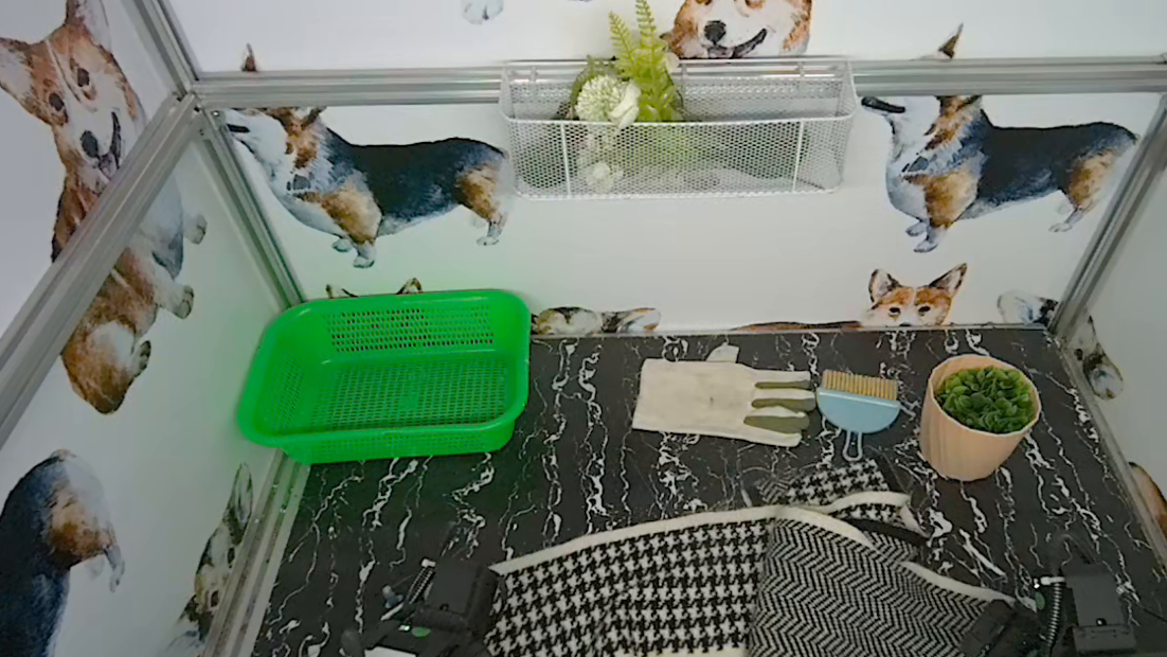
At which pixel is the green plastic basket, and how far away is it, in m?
(326, 377), 1.185 m
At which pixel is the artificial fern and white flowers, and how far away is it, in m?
(632, 90), 0.832 m
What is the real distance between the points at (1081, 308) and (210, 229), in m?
1.24
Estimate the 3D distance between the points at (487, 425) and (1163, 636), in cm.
85.6
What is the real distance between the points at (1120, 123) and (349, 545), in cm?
113.6
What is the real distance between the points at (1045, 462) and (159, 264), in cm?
113.6
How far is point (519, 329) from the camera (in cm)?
114.5
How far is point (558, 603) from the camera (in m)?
0.95
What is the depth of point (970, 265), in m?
1.20
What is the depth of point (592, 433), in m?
1.12
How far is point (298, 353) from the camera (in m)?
1.14
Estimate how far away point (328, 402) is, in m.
1.16
